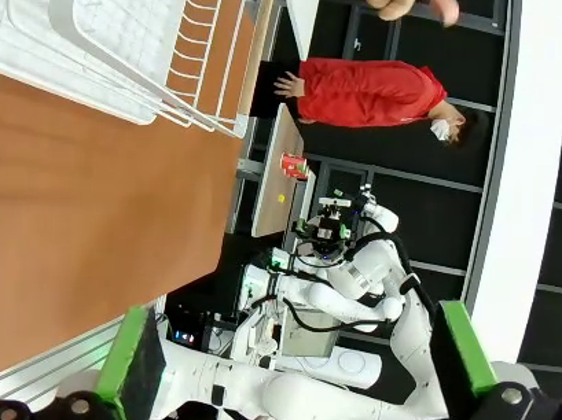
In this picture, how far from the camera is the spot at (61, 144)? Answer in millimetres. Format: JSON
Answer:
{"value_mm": 449}
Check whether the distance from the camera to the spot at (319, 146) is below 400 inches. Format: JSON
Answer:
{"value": true}
